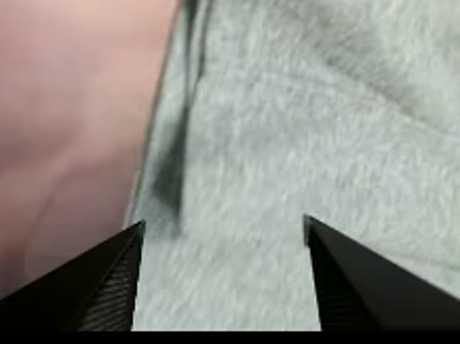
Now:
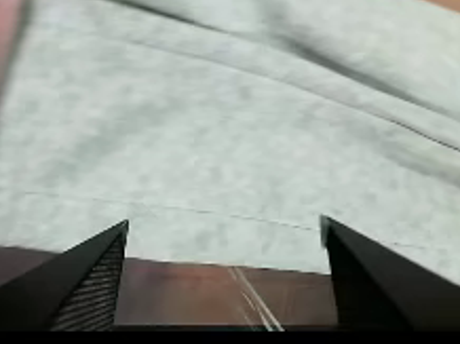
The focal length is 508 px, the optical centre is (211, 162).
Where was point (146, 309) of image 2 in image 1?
out of view
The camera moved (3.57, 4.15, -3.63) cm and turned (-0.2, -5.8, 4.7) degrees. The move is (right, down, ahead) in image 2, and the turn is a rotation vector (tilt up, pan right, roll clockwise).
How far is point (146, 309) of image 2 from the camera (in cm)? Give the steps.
In image 1: out of view, so can't triangulate
Depth by eye ≈ 30.6 cm
